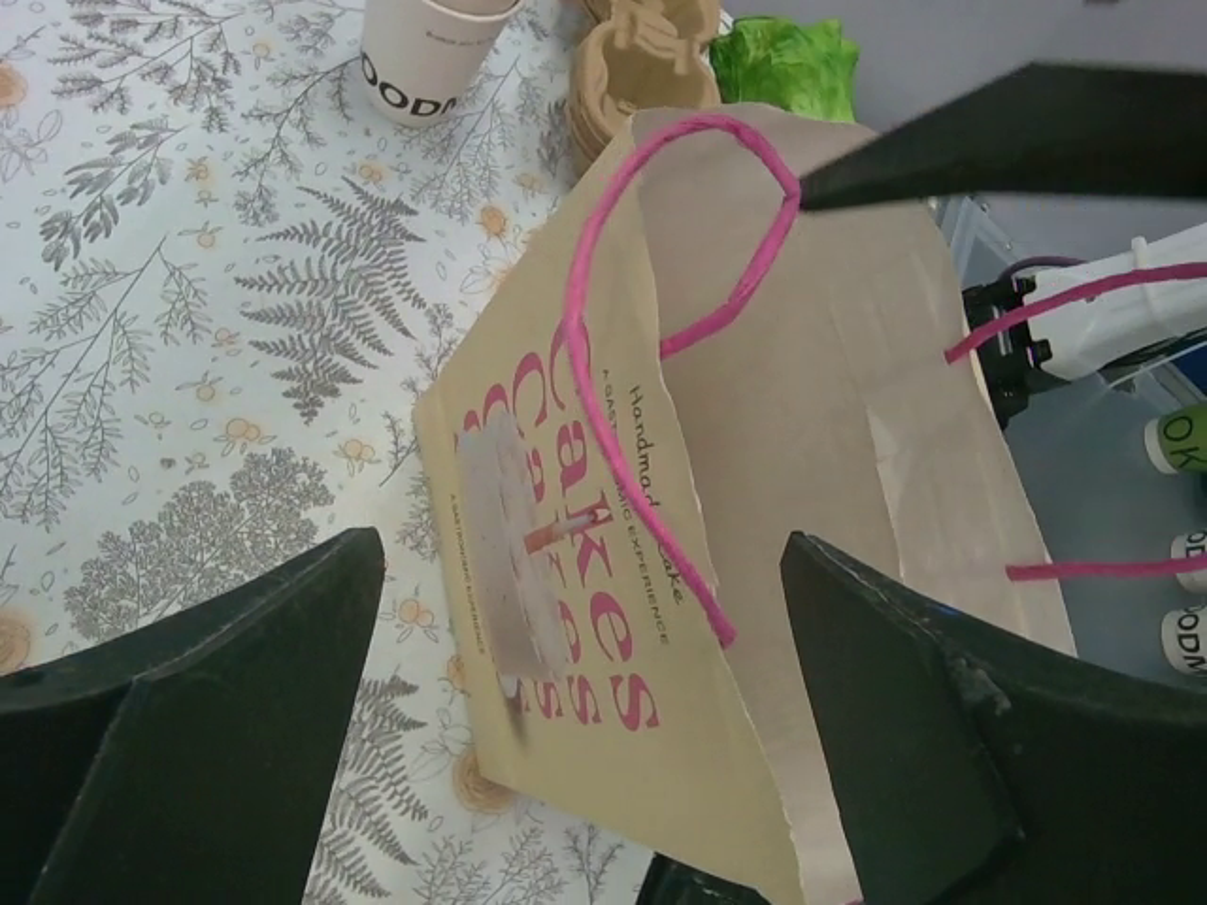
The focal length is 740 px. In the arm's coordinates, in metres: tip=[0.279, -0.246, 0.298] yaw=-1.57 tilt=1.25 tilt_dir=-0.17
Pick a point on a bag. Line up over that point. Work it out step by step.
Bag: pixel (555, 594)
Spot straight below the gripper: (351, 646)
Offset right in the image ≈ 0.041 m
Offset up in the image ≈ 0.007 m
Image right, in the arm's axes = (cos(yaw), sin(yaw)) = (cos(-1.57), sin(-1.57)) = (0.001, -1.000)
Image up, in the arm's axes = (-sin(yaw), cos(yaw)) = (1.000, 0.001)
Move = offset right * image right + offset up * image up = 0.041 * (0.001, -1.000) + 0.007 * (1.000, 0.001) = (0.007, -0.041) m
New position = tip + move = (0.279, -0.246) + (0.007, -0.041) = (0.286, -0.287) m
Distance to move = sqrt(0.007^2 + (-0.041)^2) = 0.042 m
Lined up to begin with (within 0.02 m)? 0.042 >= 0.02, so no
